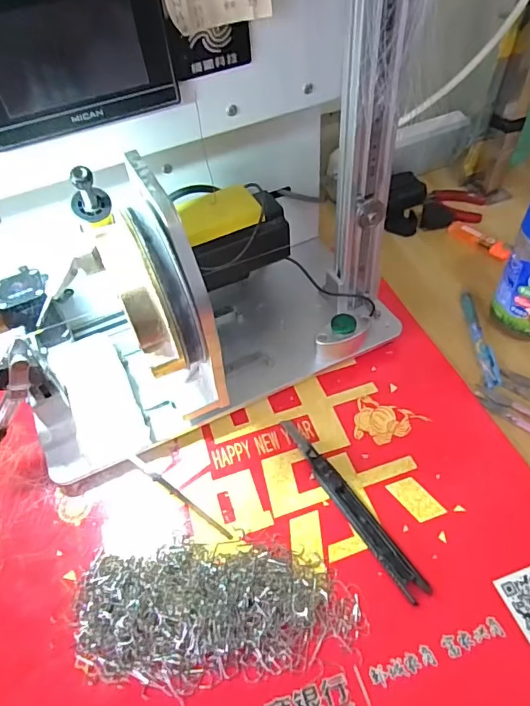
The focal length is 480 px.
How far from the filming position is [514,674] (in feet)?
0.993

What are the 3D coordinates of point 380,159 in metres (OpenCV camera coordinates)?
(0.091, -0.151, 0.376)

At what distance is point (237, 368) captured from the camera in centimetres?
45.6

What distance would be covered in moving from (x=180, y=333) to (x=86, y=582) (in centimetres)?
20.8

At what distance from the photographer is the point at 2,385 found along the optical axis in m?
0.334

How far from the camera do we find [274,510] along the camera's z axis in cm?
38.5

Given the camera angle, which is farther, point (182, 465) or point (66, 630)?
point (182, 465)

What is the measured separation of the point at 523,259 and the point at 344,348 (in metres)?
0.173

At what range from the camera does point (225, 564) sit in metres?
0.354

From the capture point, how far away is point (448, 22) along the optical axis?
60.7cm

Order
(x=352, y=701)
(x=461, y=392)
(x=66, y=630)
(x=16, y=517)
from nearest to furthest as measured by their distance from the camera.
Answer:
(x=352, y=701) < (x=66, y=630) < (x=16, y=517) < (x=461, y=392)

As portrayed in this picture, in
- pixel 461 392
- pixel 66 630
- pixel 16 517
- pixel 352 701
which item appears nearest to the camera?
pixel 352 701

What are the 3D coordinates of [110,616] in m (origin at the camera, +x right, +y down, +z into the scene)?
(-0.108, 0.183, 0.335)

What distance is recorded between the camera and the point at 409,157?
63.5cm

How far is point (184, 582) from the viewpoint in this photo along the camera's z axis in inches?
13.44

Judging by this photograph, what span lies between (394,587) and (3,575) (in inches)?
11.52

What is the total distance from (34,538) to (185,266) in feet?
0.833

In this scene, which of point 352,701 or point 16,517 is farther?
point 16,517

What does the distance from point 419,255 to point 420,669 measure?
0.423 meters

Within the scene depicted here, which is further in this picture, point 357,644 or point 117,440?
point 117,440

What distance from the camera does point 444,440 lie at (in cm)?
41.3

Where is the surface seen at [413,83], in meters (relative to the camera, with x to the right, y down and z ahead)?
(0.202, -0.366, 0.653)

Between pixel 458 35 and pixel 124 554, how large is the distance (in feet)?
2.324
